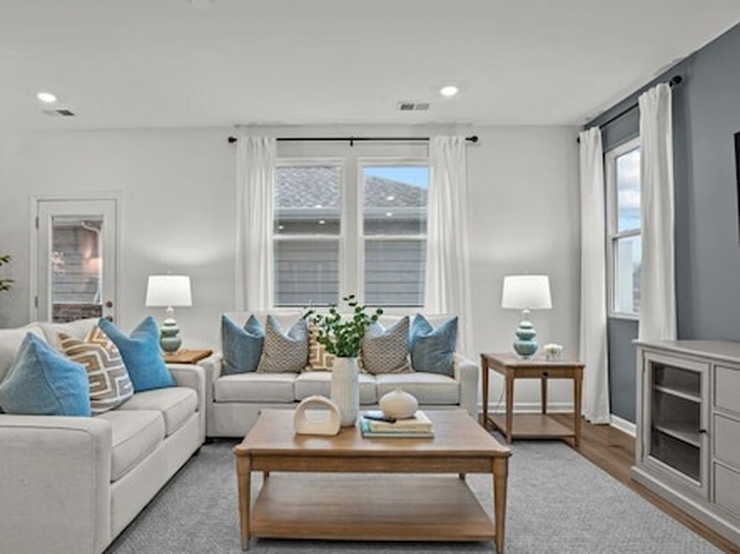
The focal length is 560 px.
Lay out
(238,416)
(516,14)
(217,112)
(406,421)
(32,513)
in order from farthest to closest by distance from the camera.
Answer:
(217,112), (238,416), (516,14), (406,421), (32,513)

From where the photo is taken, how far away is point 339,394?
2.66 meters

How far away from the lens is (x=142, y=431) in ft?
8.21

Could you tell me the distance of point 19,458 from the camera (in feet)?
6.52

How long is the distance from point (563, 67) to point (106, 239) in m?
4.09

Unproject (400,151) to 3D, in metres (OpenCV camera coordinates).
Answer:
(0.26, -1.15, 5.11)

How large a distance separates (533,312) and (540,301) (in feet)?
2.55

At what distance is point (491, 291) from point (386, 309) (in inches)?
38.6

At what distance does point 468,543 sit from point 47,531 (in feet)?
5.46

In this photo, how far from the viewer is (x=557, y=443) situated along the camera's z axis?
4078 millimetres

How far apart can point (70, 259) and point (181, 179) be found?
130 cm

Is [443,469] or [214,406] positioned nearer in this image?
[443,469]

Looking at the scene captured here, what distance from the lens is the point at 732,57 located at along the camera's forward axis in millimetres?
3324

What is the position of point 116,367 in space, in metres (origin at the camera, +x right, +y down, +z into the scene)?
(-1.35, 0.48, 2.88)

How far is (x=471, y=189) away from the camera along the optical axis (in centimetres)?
515

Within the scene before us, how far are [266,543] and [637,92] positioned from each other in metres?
4.07

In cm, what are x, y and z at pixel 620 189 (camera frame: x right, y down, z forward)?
(208, -73, 479)

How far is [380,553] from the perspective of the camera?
2258mm

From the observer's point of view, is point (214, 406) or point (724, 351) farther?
point (214, 406)

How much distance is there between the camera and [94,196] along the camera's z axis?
5.04 metres

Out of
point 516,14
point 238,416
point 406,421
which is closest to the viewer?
point 406,421

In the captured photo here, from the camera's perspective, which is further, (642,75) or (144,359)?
(642,75)

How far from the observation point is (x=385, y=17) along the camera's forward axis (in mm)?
3099
